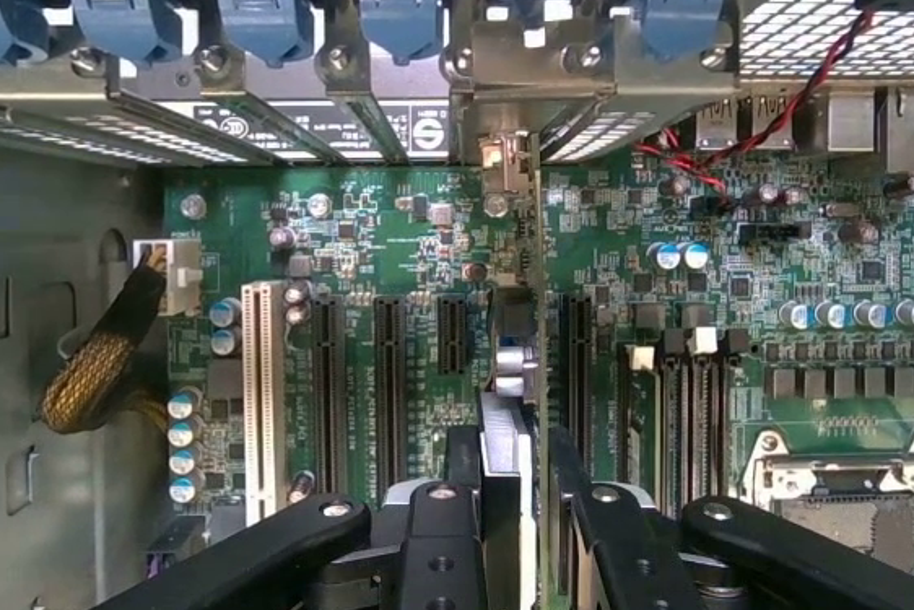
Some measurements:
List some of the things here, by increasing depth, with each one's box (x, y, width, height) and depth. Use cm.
- white PCI slot: [241, 281, 45, 244]; 20.1 cm
- cylindrical capacitor: [168, 386, 34, 34]; 20.5 cm
- cylindrical capacitor: [168, 415, 35, 34]; 20.5 cm
- cylindrical capacitor: [169, 470, 36, 34]; 20.5 cm
- cylindrical capacitor: [169, 442, 31, 33]; 20.5 cm
- black expansion slot: [374, 296, 34, 202]; 20.5 cm
- cylindrical capacitor: [210, 327, 31, 29]; 20.7 cm
- cylindrical capacitor: [208, 298, 34, 31]; 20.7 cm
- cylindrical capacitor: [678, 242, 31, 30]; 20.8 cm
- cylindrical capacitor: [815, 301, 31, 28]; 20.9 cm
- cylindrical capacitor: [647, 242, 34, 30]; 20.9 cm
- cylindrical capacitor: [854, 301, 34, 29]; 21.0 cm
- cylindrical capacitor: [779, 301, 29, 29]; 21.0 cm
- black expansion slot: [312, 296, 36, 197]; 21.0 cm

